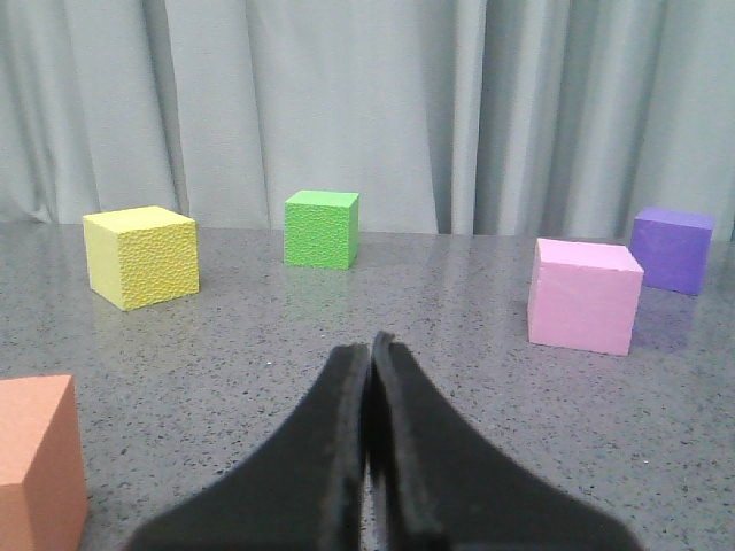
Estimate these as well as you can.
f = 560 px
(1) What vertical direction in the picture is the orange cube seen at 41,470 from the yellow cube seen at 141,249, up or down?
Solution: Down.
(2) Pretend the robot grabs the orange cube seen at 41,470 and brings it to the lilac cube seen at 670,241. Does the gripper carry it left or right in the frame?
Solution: Right.
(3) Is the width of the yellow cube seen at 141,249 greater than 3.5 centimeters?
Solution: Yes.
